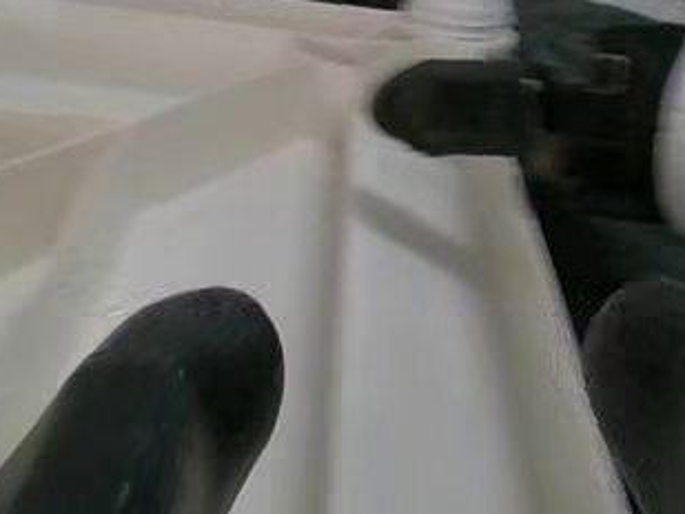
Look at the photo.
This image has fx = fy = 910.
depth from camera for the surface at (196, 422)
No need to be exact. The depth is 8 centimetres.
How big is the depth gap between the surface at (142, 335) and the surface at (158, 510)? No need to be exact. That's about 2 centimetres.
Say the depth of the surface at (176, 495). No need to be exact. Approximately 7 centimetres.
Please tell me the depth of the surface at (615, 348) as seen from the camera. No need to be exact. I'd say 10 centimetres.
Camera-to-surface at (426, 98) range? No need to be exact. Looks like 27 centimetres.
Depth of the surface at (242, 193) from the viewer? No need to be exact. Somewhere near 28 centimetres.
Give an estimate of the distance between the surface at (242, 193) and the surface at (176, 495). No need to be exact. ~22 centimetres
